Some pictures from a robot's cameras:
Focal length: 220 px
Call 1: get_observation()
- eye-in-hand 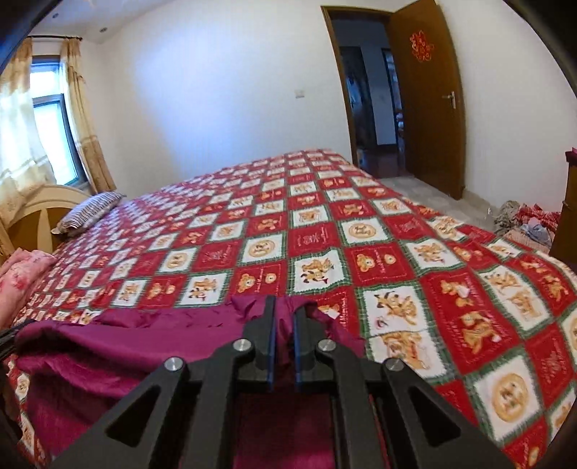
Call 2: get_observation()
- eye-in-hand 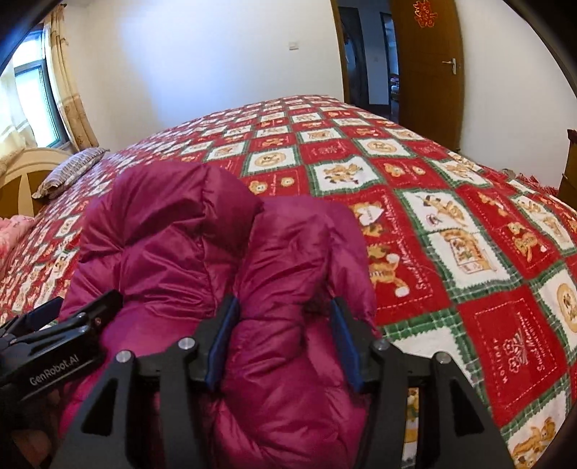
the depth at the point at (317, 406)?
approx. 0.064 m
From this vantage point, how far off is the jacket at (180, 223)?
approx. 0.125 m
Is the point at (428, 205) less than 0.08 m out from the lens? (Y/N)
N
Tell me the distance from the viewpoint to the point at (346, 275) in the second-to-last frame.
approx. 0.306 m
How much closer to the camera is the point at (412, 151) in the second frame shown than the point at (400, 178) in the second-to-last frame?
2.070 m
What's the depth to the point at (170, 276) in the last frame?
approx. 0.112 m
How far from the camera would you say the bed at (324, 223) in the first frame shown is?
approx. 0.447 m
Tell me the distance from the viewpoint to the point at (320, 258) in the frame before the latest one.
approx. 0.354 m
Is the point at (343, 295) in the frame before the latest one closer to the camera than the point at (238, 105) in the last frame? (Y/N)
Y
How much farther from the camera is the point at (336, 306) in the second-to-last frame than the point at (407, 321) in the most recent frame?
0.145 m
